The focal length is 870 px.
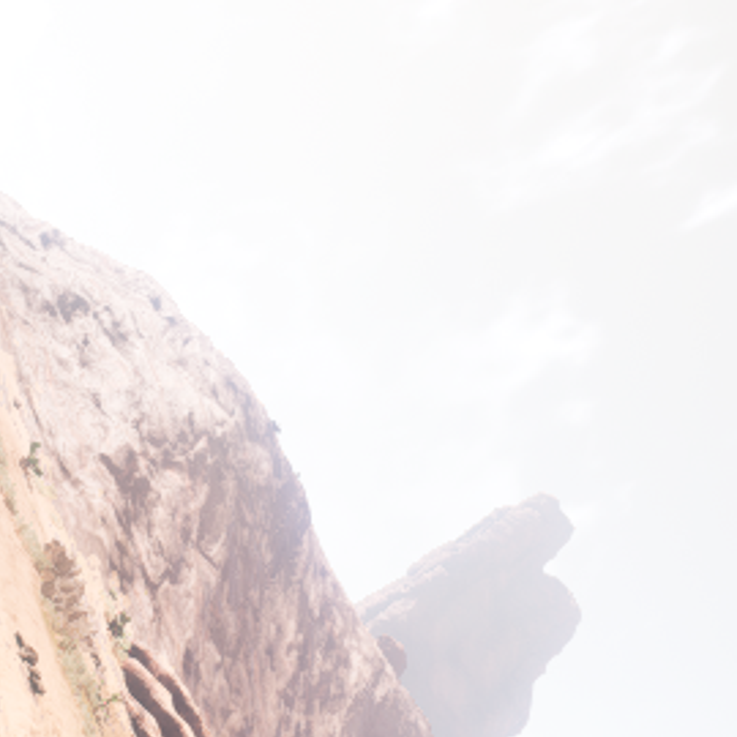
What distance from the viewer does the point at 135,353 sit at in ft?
107

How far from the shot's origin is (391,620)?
79.5 m

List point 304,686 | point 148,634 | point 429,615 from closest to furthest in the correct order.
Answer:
point 148,634
point 304,686
point 429,615

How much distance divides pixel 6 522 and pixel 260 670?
29944 mm

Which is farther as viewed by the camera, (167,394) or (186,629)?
(167,394)

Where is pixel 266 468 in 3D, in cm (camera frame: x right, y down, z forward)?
(-519, 481, 4189)

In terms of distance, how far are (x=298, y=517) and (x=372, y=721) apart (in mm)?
16223

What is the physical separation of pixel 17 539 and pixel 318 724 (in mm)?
36936

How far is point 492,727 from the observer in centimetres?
7982

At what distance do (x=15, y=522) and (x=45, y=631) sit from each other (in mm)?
2476

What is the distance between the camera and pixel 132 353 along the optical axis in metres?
32.3

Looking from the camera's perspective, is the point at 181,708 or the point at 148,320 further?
the point at 148,320

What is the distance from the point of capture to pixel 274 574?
154 feet

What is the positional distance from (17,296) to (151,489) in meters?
7.96

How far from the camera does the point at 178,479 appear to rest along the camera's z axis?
3179cm

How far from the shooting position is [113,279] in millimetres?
36573

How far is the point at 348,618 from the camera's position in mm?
55911

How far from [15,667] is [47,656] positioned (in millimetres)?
2309

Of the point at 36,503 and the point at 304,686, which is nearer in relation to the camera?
the point at 36,503

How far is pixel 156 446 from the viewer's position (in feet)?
102

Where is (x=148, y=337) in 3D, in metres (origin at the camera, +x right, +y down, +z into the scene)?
(-9.14, -1.25, 34.71)

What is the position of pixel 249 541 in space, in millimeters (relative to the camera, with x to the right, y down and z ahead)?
(-5518, 7721, 38656)

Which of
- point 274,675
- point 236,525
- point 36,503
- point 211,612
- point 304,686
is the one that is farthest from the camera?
point 304,686
